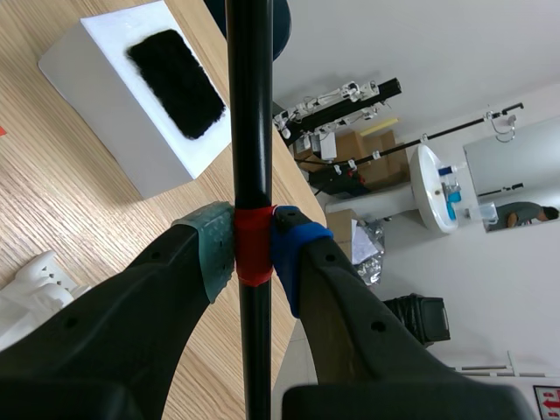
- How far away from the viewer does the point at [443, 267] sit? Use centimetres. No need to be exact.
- About 251 cm.
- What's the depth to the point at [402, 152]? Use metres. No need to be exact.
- About 2.58 m.
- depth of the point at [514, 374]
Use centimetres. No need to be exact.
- About 216 cm.
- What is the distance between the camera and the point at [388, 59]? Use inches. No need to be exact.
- About 73 in.
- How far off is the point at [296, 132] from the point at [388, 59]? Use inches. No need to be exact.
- About 26 in.
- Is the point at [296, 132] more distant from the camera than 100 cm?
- Yes.
